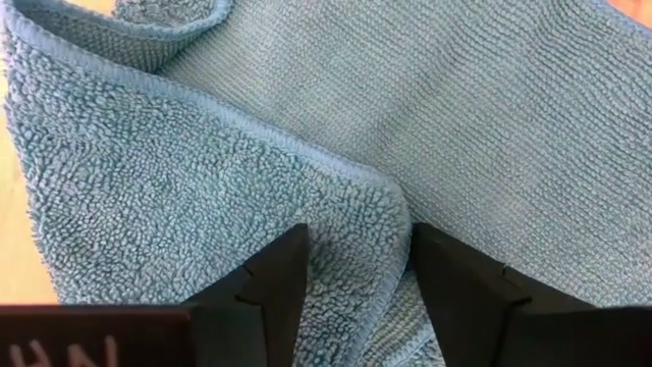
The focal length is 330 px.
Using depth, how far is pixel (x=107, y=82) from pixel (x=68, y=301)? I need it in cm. Estimated: 7.7 cm.
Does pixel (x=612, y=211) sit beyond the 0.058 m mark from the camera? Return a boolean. True
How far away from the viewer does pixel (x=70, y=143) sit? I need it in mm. Roughly 108 mm.
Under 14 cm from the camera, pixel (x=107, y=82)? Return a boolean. True
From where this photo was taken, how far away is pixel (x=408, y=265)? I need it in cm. 10.5 cm.
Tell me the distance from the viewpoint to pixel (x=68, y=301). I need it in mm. Around 114 mm.
